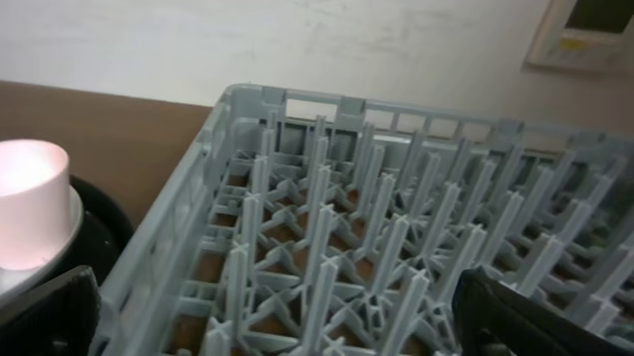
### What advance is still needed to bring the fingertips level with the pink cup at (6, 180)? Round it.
18 centimetres.

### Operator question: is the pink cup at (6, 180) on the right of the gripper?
No.

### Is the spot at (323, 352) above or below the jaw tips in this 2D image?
Below.

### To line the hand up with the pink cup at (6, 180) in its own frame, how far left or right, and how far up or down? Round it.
Left by 21 centimetres, down by 7 centimetres.

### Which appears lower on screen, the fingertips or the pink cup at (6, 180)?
The fingertips.

